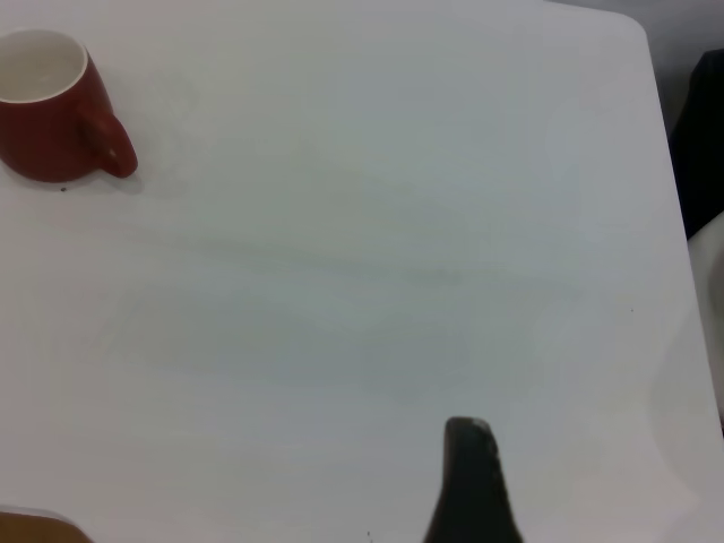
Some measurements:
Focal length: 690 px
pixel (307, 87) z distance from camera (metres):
0.644
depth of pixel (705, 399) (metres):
0.510
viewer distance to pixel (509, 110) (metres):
0.651
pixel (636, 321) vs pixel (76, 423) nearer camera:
pixel (76, 423)
